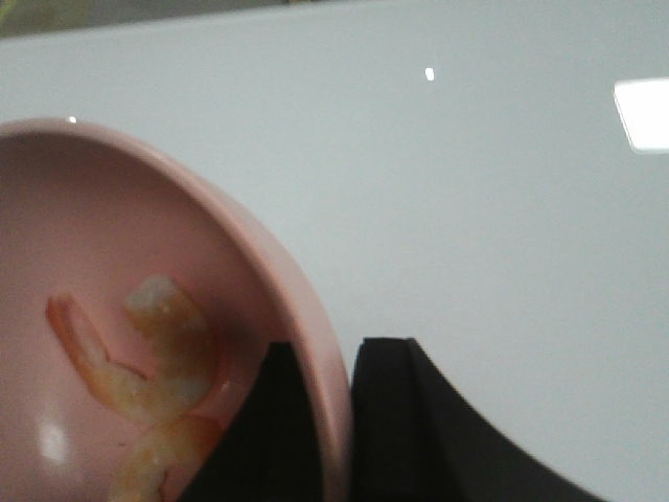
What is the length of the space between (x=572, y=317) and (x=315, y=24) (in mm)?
381

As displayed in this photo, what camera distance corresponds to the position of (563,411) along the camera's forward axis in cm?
28.5

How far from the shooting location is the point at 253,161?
0.434 meters

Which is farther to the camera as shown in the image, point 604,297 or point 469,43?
point 469,43

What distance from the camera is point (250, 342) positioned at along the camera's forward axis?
0.475ft

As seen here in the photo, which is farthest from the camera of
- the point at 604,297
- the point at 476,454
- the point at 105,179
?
the point at 604,297

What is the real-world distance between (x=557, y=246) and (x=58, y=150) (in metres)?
0.312

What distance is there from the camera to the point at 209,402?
0.150 meters

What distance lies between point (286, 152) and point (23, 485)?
327 millimetres

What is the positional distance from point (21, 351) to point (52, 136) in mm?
72

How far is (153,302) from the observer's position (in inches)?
5.84

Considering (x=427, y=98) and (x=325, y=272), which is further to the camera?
(x=427, y=98)

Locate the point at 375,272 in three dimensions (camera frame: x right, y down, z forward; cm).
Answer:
(3.0, 2.3, 35.3)

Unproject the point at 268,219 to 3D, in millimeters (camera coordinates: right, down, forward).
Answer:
(-49, -15, 395)

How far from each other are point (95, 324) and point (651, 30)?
0.508m

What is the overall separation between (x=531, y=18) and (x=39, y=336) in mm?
494

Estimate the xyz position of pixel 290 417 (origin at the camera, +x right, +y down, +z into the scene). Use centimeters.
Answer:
(-0.7, 2.9, 8.3)

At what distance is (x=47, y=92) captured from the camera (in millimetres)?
533

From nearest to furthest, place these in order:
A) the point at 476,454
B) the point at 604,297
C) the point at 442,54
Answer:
the point at 476,454, the point at 604,297, the point at 442,54

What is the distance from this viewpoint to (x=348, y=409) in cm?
8.9

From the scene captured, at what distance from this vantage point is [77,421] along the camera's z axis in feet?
0.499

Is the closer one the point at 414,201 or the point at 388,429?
the point at 388,429

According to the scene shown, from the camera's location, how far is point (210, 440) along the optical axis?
144 mm
